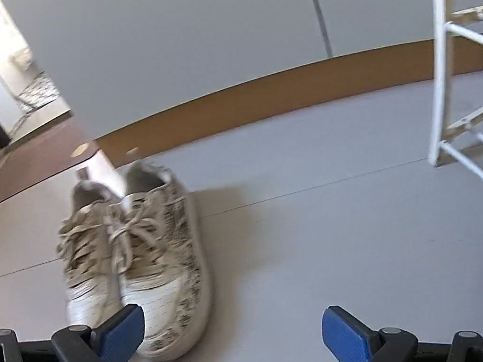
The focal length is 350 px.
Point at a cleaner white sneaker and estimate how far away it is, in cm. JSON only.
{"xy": [159, 261], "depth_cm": 41.3}
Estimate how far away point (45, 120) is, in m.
1.183
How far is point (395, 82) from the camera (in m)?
0.583
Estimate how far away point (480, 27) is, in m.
0.462
